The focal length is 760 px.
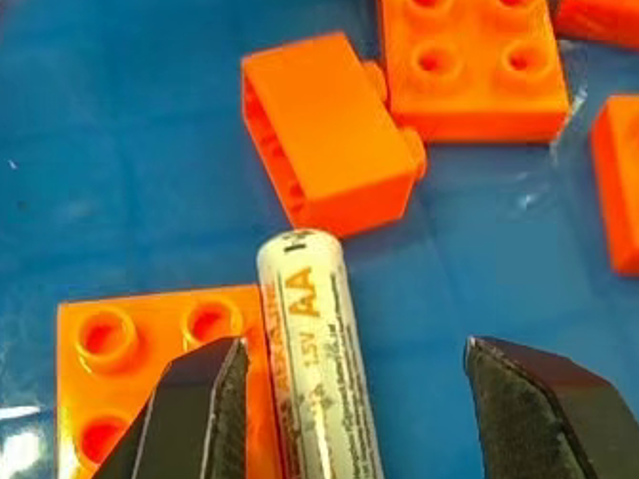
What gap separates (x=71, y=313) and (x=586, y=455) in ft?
0.254

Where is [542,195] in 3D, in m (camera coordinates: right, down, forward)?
(0.042, -0.008, 0.148)

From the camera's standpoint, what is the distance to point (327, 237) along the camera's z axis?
0.413 feet

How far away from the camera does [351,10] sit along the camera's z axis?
16.8 centimetres

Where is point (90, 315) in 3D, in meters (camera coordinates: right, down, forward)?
(-0.035, 0.012, 0.112)

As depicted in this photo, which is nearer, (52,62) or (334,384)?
(334,384)

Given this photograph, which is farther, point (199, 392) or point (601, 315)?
point (601, 315)

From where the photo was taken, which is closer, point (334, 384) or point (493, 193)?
point (334, 384)

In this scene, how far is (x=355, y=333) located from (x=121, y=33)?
86 mm

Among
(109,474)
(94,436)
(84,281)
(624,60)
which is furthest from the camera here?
(624,60)

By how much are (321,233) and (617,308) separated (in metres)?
0.053

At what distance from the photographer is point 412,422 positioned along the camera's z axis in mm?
125

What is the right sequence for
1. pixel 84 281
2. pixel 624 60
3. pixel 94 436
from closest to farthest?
1. pixel 94 436
2. pixel 84 281
3. pixel 624 60

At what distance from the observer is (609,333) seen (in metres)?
0.133

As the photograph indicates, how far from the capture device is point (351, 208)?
13.1 centimetres

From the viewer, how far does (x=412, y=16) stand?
0.149m

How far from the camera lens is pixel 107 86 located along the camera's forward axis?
15.4 centimetres

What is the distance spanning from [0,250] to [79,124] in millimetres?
31

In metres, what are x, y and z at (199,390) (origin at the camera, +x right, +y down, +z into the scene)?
(-0.013, 0.016, 0.079)

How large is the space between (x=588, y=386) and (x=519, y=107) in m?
0.077

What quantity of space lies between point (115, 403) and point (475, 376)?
0.169ft

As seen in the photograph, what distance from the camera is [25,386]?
11.9cm

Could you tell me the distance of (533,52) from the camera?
147mm
